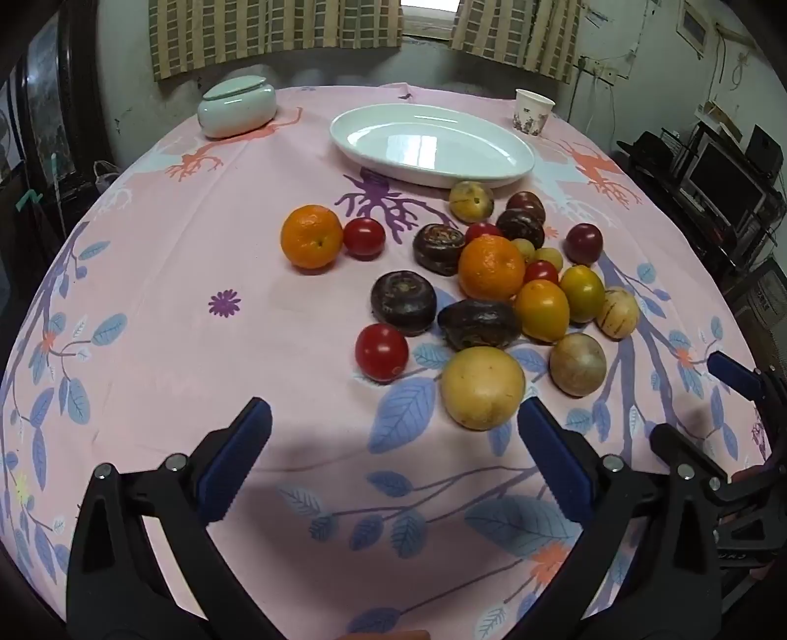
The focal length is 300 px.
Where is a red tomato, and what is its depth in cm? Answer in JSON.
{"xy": [381, 347], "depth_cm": 15.6}
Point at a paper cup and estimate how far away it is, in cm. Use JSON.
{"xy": [531, 112], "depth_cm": 39.2}
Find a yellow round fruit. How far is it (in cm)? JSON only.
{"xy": [482, 383], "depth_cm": 14.0}
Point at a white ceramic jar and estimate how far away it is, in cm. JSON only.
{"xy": [239, 105], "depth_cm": 33.4}
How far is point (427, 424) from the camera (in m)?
0.154
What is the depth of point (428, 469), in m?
0.138
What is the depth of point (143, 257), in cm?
20.4
